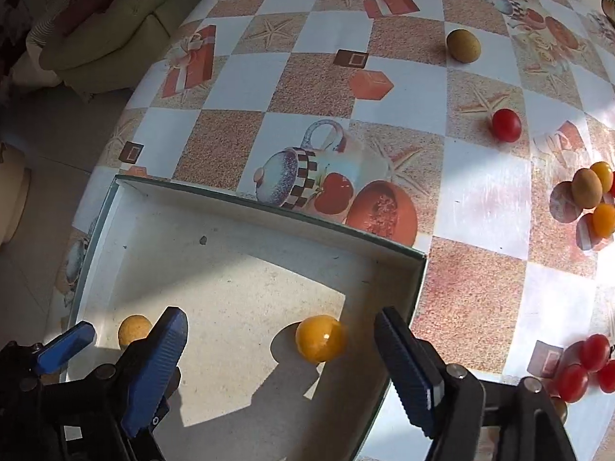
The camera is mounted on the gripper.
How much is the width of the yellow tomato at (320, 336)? 1.0 in
